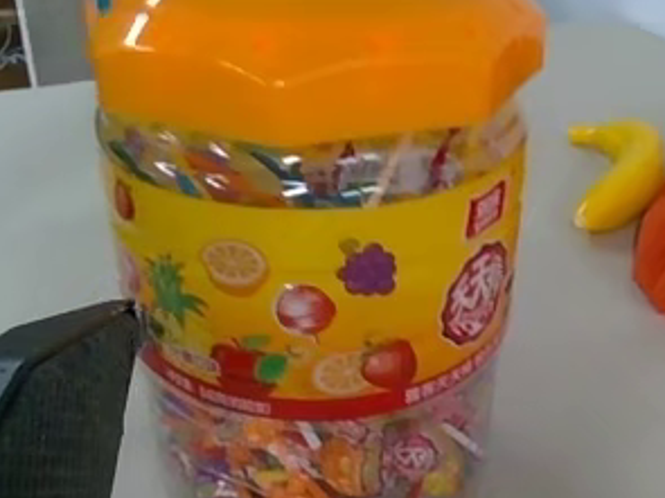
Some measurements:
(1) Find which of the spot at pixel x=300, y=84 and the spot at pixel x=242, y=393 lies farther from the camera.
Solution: the spot at pixel x=242, y=393
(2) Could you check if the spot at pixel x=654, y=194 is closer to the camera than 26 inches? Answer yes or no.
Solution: yes
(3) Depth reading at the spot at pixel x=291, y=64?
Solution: about 8.4 inches
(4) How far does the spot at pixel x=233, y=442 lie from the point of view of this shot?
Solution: about 10.9 inches
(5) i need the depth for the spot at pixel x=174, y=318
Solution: about 10.1 inches
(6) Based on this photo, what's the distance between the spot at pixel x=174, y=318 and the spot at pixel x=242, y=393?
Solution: about 1.1 inches
